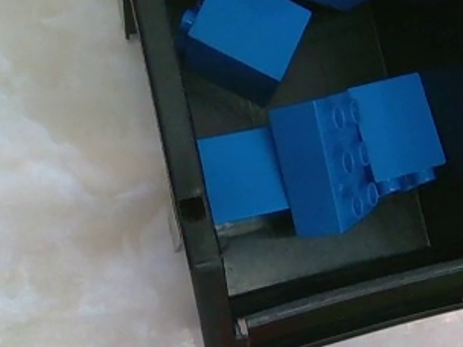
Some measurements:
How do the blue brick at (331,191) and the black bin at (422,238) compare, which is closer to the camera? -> The blue brick is nearer.
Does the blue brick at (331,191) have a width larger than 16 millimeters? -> yes
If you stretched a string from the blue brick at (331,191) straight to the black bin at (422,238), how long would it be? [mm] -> Around 74 millimeters.
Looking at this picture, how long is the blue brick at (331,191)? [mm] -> That's around 46 millimeters.
